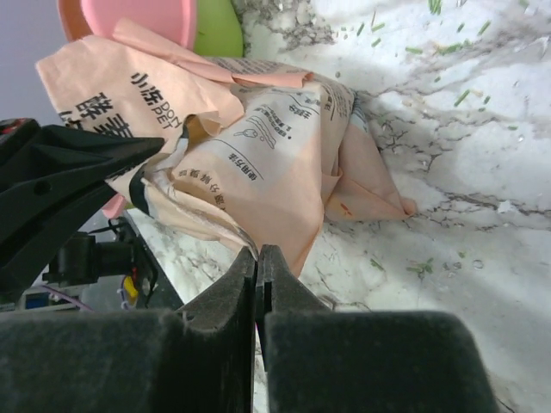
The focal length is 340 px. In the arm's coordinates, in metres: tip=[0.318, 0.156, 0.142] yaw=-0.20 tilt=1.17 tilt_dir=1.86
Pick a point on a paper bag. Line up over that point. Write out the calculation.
Paper bag: pixel (284, 154)
Where the gripper would land: (404, 241)
Offset right in the image ≈ -0.016 m
Offset up in the image ≈ 0.050 m
Image right, in the arm's axes = (cos(yaw), sin(yaw)) = (cos(-0.20), sin(-0.20)) = (0.980, -0.199)
Image up, in the arm's axes = (-sin(yaw), cos(yaw)) = (0.199, 0.980)
Move = offset right · image right + offset up · image up = -0.016 · (0.980, -0.199) + 0.050 · (0.199, 0.980) = (-0.006, 0.052) m
Target = tip + move = (0.318, 0.156) + (-0.006, 0.052) = (0.312, 0.208) m
Distance to move = √((-0.006)² + 0.052²) = 0.052 m
Lined up before the move (within 0.02 m)? 0.052 ≥ 0.02, so no
